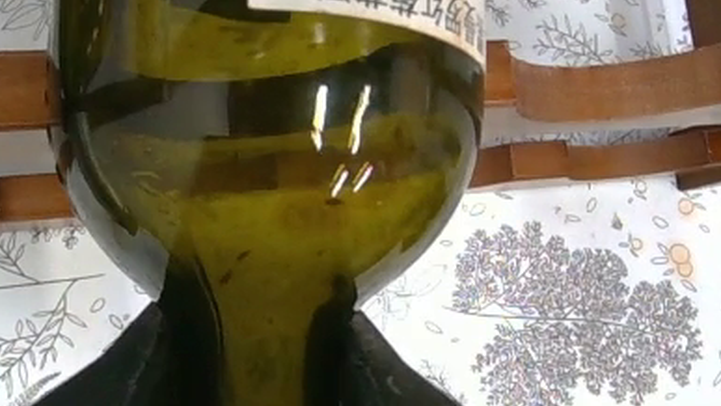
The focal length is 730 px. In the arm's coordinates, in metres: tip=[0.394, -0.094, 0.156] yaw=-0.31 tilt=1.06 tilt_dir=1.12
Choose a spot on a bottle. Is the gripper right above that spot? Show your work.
Bottle: pixel (265, 136)
Where the gripper would land: (256, 320)
Gap right in the picture ≈ -0.011 m
Gap up in the picture ≈ 0.022 m
Picture right, in the arm's axes = (cos(yaw), sin(yaw)) = (cos(-0.31), sin(-0.31)) = (0.952, -0.305)
Picture up, in the arm's axes = (-sin(yaw), cos(yaw)) = (0.305, 0.952)
Move = gap right × picture right + gap up × picture up = -0.011 × (0.952, -0.305) + 0.022 × (0.305, 0.952) = (-0.004, 0.024) m
Goal = tip + move = (0.394, -0.094) + (-0.004, 0.024) = (0.390, -0.070) m
Length of the move = √((-0.004)² + 0.024²) = 0.024 m
Lined up (within 0.02 m)? 0.024 ≥ 0.02, so no
